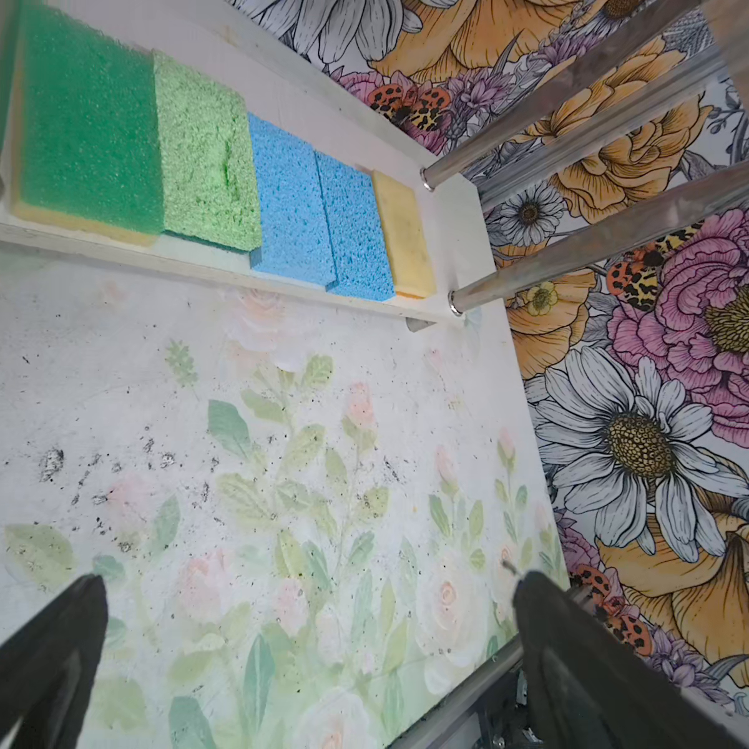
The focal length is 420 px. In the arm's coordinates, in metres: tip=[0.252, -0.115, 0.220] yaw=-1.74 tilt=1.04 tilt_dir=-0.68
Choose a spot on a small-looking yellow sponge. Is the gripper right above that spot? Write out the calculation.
Small-looking yellow sponge: pixel (397, 196)
Going straight down, the gripper lands at: (70, 569)
Offset right in the picture ≈ 0.219 m
Offset up in the picture ≈ 0.320 m
Picture right, in the arm's axes = (cos(yaw), sin(yaw)) = (cos(-1.74), sin(-1.74)) = (-0.168, -0.986)
Picture up, in the arm's axes = (-sin(yaw), cos(yaw)) = (0.986, -0.168)
Move = offset right × picture right + offset up × picture up = 0.219 × (-0.168, -0.986) + 0.320 × (0.986, -0.168) = (0.279, -0.270) m
Goal = tip + move = (0.252, -0.115) + (0.279, -0.270) = (0.531, -0.385) m
Distance to move = √(0.279² + (-0.270)²) = 0.388 m
Lined up (within 0.02 m)? 0.388 ≥ 0.02, so no
